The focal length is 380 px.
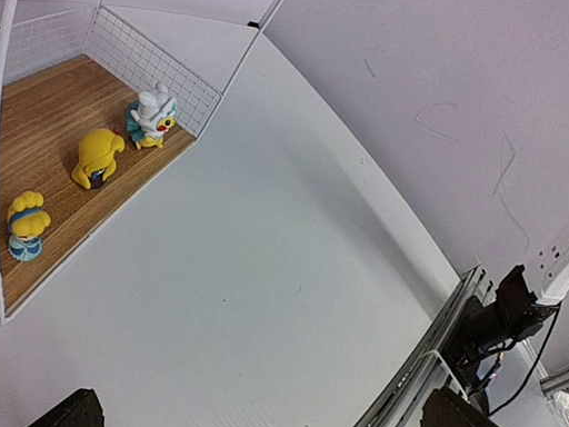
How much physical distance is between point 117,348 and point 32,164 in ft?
0.582

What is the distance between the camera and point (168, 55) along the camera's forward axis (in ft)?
1.704

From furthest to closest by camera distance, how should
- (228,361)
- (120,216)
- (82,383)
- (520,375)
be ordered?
(520,375) → (120,216) → (228,361) → (82,383)

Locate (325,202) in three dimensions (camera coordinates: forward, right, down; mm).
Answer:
(529, 57, -15)

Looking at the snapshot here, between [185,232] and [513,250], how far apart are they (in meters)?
0.599

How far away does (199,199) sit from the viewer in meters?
0.392

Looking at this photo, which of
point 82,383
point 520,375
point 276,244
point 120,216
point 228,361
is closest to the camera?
point 82,383

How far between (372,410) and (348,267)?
0.601 ft

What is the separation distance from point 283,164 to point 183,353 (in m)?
0.316

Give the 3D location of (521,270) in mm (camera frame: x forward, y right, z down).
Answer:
(442, 323, 75)

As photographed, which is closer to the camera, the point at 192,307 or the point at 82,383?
the point at 82,383

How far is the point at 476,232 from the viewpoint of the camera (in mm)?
668

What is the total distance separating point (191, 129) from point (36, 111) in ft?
0.630

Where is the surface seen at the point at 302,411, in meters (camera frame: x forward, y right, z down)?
(0.309, 0.018, 0.178)

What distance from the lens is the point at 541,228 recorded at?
58.7 centimetres

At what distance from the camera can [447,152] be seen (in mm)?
676

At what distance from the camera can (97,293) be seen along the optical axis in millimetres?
267

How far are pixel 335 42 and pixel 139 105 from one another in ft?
1.862

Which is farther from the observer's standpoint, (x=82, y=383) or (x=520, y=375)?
(x=520, y=375)

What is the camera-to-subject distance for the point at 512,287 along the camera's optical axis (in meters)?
0.448

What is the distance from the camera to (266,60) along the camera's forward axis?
2.377 ft

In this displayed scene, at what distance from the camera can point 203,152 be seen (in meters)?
0.441

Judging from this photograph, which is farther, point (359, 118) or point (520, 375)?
point (359, 118)
